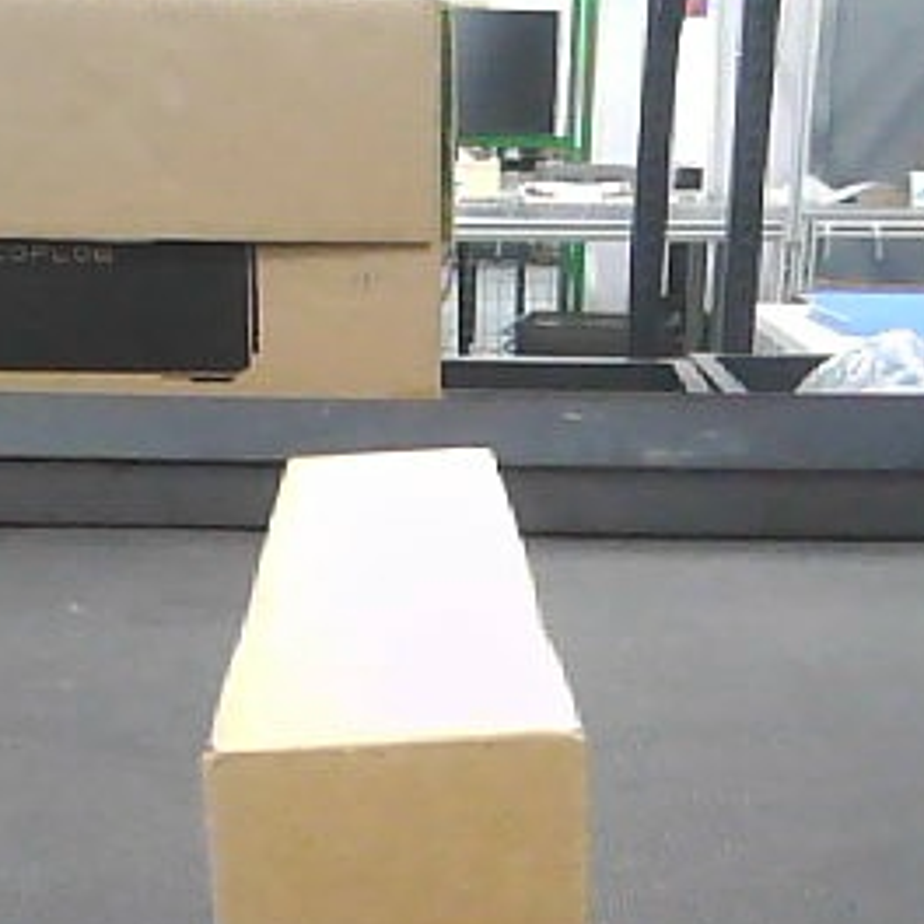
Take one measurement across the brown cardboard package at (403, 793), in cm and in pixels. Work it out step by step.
Actual span ≈ 4.4 cm
Edges: (209, 807), (586, 781)
Span in pixels = √((586 - 209)² + (807 - 781)²) = 378 px
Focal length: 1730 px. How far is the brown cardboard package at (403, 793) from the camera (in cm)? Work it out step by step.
Distance = focal length × actual span / span in pixels = 1730 × 4.4 / 378 = 20.1 cm
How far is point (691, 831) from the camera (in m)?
0.59
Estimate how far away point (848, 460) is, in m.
0.95
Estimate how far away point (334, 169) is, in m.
0.97
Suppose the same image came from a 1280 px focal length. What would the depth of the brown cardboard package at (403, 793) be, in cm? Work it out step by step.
Distance = focal length × actual span / span in pixels = 1280 × 4.4 / 378 = 14.9 cm
